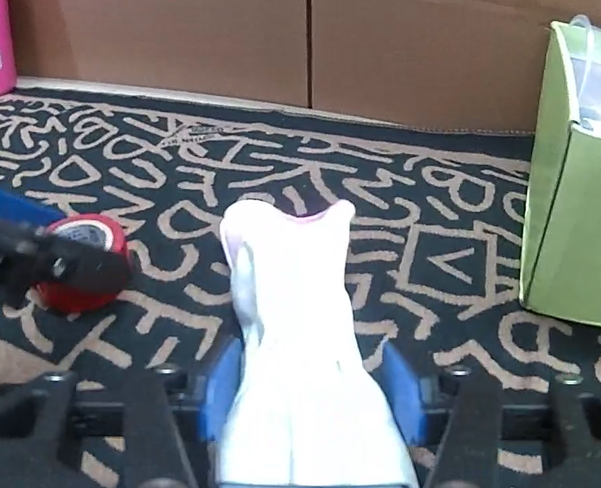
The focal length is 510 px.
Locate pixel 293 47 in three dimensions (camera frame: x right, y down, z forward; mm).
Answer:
(-5, -139, 339)

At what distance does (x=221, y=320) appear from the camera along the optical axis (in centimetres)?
21.0

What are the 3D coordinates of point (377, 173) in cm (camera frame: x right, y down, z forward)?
(4.6, -4.2, 29.8)

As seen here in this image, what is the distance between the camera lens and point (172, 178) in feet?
0.988

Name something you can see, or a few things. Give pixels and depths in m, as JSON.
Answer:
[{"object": "white sock", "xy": [301, 347], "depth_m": 0.126}]

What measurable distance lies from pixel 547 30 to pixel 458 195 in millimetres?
125

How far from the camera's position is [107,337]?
200 mm

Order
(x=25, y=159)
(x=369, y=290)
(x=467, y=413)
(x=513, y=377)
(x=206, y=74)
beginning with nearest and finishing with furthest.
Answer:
1. (x=467, y=413)
2. (x=513, y=377)
3. (x=369, y=290)
4. (x=25, y=159)
5. (x=206, y=74)

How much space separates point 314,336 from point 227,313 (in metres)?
0.091

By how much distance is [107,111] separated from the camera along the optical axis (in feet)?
1.253

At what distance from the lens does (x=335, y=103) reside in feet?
1.158

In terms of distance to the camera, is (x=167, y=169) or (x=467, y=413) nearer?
(x=467, y=413)

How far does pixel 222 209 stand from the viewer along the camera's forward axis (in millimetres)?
274

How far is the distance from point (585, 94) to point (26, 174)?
366 millimetres

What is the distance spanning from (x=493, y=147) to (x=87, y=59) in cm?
35.0

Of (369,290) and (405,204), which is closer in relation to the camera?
(369,290)

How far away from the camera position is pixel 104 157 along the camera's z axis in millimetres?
324

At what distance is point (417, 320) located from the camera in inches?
8.19
